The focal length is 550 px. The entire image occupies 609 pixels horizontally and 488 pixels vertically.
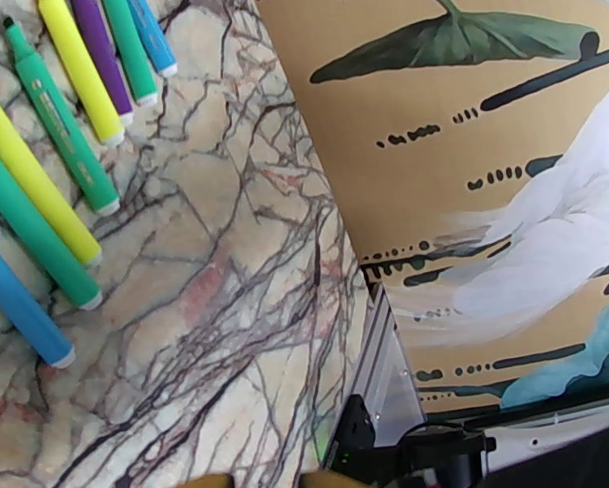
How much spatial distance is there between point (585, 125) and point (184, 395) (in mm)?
548

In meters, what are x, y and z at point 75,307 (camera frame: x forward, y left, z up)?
(0.258, 0.116, -0.033)

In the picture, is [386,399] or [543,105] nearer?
[543,105]

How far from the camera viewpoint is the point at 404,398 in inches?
29.08

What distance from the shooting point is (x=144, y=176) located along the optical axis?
0.332 meters

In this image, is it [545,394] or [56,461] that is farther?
[545,394]

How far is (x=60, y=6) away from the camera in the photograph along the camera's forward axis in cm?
26.4

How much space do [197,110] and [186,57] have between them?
0.153 feet

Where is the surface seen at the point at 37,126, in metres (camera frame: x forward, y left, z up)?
(0.255, 0.139, 0.061)

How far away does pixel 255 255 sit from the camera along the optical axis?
441mm

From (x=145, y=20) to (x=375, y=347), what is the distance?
479 mm

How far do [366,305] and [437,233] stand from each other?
0.446ft

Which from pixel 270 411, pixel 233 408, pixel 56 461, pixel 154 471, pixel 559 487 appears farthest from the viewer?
pixel 270 411

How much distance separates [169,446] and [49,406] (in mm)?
91

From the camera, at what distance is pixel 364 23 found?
0.603m

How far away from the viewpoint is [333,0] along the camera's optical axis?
59.8 cm

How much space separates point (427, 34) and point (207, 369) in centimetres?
45.8

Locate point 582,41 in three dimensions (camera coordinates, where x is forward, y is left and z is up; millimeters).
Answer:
(542, -334, 233)

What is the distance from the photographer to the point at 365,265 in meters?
0.747

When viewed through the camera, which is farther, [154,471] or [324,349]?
[324,349]

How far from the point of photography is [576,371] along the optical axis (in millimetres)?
733

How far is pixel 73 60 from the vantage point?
27.4 centimetres

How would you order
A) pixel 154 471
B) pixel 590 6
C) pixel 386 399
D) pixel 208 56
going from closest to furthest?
1. pixel 154 471
2. pixel 208 56
3. pixel 590 6
4. pixel 386 399
